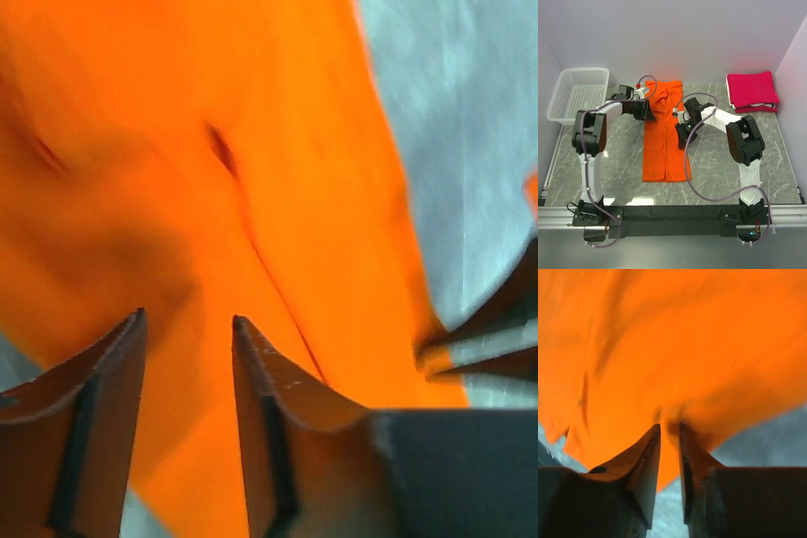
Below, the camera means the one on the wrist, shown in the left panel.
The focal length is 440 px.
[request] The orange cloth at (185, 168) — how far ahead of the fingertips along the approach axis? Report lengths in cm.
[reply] 5.5 cm
